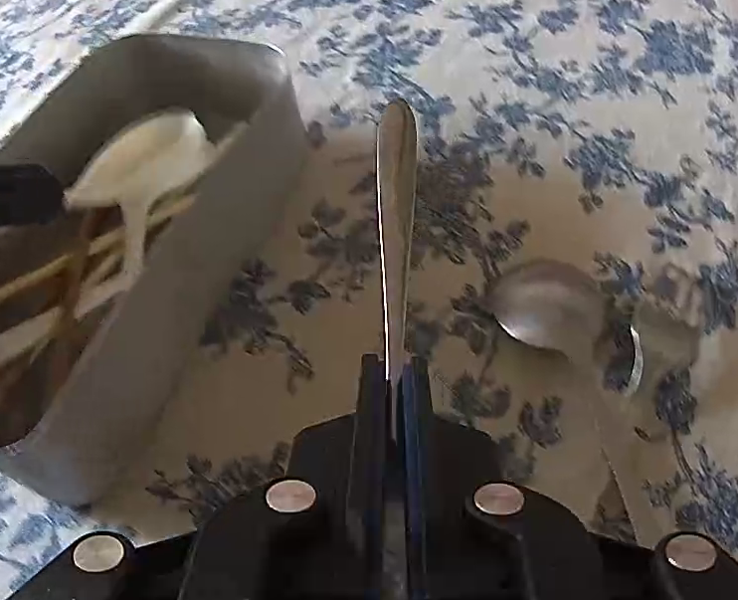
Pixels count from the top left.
Find the depth of point (81, 363). Round it. Use a full sentence.
=> Point (81, 363) lies at roughly 17 centimetres from the camera.
For the log: distance between point (577, 249) and point (428, 82)? Round it. Use a full sentence.
=> In the real scene, point (577, 249) and point (428, 82) are separated by 13 centimetres, point to point.
If you measured straight from point (81, 363) to point (364, 497) with a ruler, what would you get? Round it. Use a full sentence.
=> In the real scene, point (81, 363) and point (364, 497) are separated by 12 centimetres, point to point.
